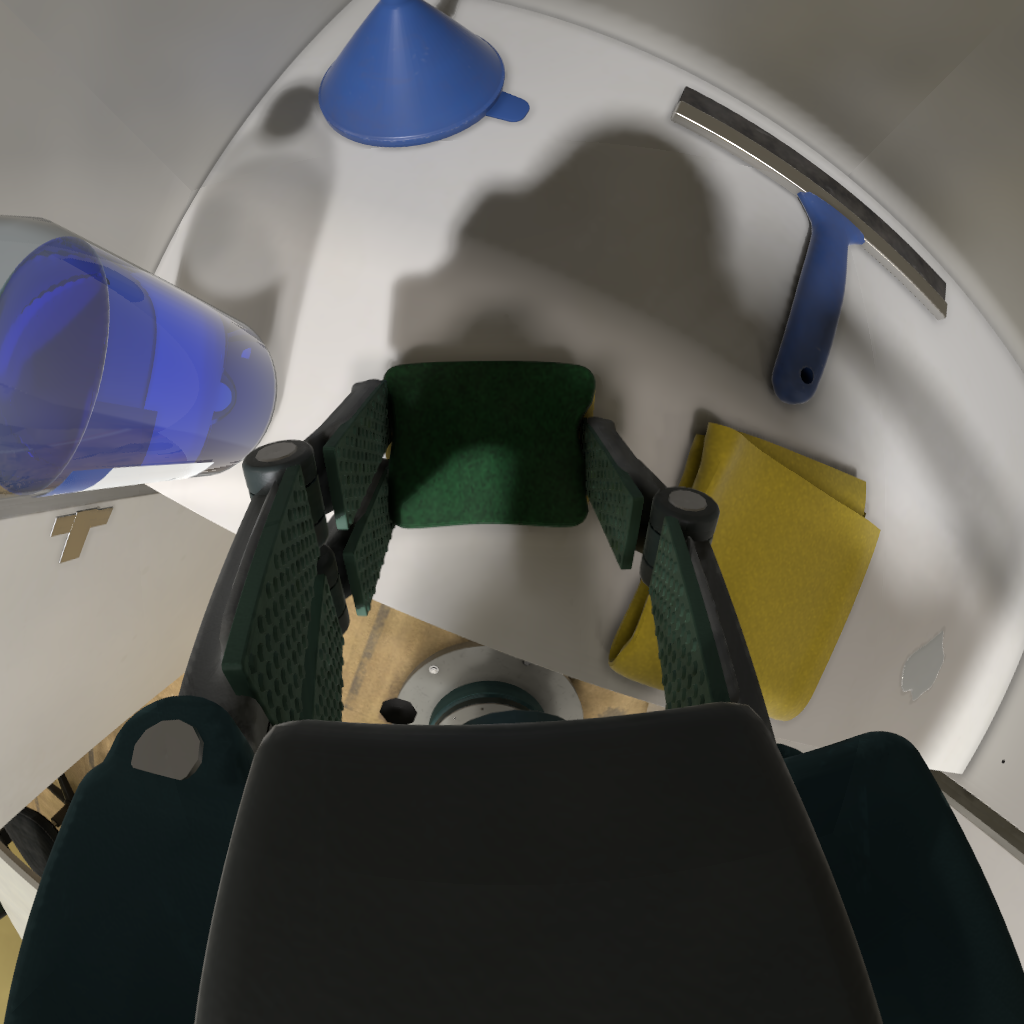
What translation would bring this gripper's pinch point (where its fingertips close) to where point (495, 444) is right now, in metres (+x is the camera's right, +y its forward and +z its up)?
(0.003, 0.011, 0.011)

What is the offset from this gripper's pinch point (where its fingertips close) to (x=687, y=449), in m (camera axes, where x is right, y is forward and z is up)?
(0.103, 0.066, 0.018)

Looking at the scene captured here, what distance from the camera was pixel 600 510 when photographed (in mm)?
167

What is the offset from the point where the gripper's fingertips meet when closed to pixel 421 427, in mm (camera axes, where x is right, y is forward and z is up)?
(-26, 5, 17)

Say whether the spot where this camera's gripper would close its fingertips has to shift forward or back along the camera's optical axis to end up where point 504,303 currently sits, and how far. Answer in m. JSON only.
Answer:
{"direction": "forward", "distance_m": 0.051}

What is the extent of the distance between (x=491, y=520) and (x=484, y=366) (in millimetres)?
62

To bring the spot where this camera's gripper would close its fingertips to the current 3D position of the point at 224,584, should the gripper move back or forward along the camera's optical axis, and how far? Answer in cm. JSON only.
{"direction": "back", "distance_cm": 9.7}

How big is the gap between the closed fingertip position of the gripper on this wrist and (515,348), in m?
0.086

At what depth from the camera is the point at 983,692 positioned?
0.962 ft

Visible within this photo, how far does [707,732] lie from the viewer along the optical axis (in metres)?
0.023

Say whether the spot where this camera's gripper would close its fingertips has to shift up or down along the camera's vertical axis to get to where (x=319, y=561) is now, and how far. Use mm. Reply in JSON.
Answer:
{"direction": "down", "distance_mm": 30}

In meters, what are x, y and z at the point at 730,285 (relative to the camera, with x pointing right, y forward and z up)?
(0.125, 0.231, 0.130)

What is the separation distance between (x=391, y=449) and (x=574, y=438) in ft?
0.233

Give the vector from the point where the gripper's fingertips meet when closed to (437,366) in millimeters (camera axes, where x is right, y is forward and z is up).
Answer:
(-20, 6, 42)

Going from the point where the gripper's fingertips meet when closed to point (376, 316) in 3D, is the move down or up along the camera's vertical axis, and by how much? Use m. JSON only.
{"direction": "up", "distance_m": 0.084}

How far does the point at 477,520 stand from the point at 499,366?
2.45 inches

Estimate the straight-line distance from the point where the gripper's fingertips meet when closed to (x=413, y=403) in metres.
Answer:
0.040

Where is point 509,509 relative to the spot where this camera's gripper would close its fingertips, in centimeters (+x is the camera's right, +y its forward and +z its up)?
(0.8, 1.4, -1.4)

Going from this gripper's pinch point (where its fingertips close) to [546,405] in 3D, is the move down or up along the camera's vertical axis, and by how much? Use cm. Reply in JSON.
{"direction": "up", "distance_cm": 2.7}

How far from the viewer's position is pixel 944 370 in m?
0.247
